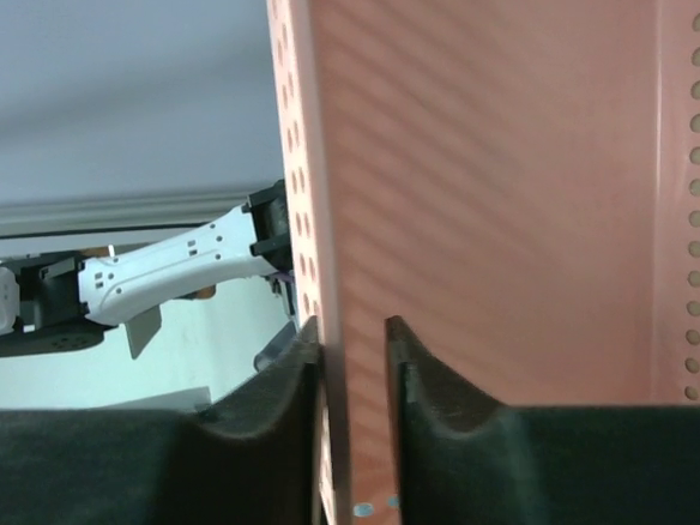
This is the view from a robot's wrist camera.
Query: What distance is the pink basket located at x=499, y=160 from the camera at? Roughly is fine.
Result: 19 centimetres
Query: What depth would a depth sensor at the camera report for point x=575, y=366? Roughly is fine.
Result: 22 centimetres
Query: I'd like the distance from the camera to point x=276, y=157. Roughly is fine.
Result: 80 centimetres
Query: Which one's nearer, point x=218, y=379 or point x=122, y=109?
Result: Point x=122, y=109
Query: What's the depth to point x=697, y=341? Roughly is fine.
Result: 22 centimetres
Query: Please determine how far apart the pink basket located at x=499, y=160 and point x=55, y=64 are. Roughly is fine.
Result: 59 centimetres
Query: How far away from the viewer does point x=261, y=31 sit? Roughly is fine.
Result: 61 centimetres
